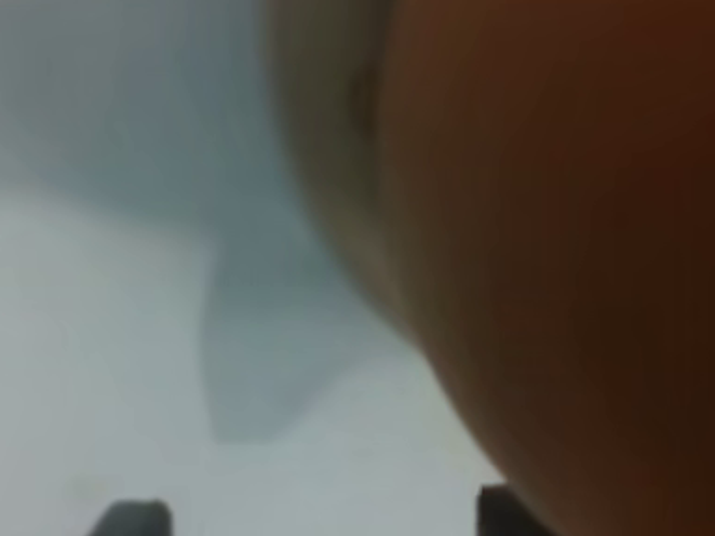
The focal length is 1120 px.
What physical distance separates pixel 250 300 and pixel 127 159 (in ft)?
0.075

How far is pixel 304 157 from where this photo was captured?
127 millimetres

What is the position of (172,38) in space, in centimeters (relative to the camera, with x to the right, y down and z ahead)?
(-2.0, -2.5, 11.9)

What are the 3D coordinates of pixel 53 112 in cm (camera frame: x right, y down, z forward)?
(-3.3, -1.7, 12.1)

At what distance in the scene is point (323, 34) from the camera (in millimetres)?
121

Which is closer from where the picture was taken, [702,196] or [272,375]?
[702,196]

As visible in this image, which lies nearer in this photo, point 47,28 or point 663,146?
point 663,146

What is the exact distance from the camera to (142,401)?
0.139 metres

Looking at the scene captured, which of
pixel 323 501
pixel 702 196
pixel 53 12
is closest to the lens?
pixel 702 196

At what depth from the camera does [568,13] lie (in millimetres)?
77

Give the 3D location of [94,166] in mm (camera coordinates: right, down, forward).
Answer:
(-30, -11, 125)

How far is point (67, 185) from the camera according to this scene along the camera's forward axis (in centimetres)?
12.5

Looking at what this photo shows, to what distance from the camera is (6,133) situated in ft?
0.399

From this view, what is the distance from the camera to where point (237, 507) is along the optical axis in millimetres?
148

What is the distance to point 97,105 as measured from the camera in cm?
12.2

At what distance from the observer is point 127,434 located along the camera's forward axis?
141 mm

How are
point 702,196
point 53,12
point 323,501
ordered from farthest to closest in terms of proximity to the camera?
point 323,501 > point 53,12 > point 702,196

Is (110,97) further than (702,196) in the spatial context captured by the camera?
Yes

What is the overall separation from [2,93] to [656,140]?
0.075 metres

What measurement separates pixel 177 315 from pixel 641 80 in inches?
2.96

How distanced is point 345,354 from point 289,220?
19mm

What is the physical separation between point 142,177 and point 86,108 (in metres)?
0.010
